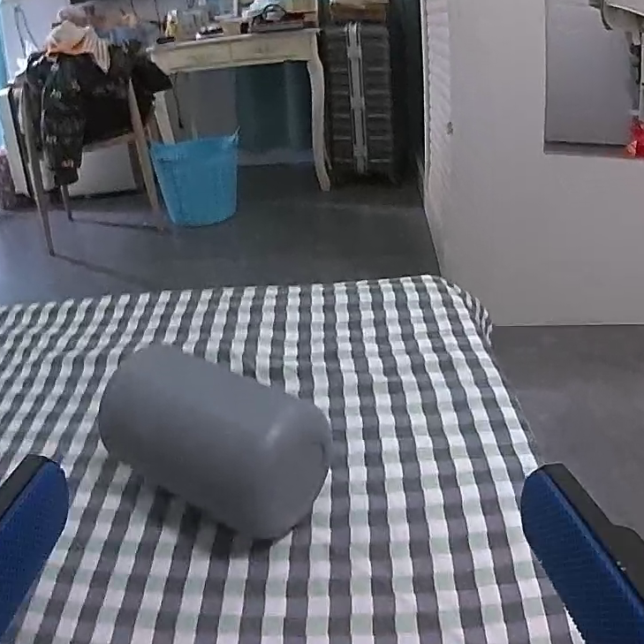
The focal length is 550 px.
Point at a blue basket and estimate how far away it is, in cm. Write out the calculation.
Location: (197, 172)
Endpoints: (193, 140), (204, 225)
Apparent size = √((204 − 193)² + (225 − 140)²) = 86 px
Real size ≈ 33.7 cm
Depth = focal length × real size ÷ apparent size = 550 × 33.7 ÷ 86 = 215.5 cm
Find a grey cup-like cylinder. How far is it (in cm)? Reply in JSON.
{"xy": [246, 451], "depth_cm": 22.4}
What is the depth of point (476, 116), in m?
1.055
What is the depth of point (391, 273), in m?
1.647
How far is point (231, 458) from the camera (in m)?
0.226
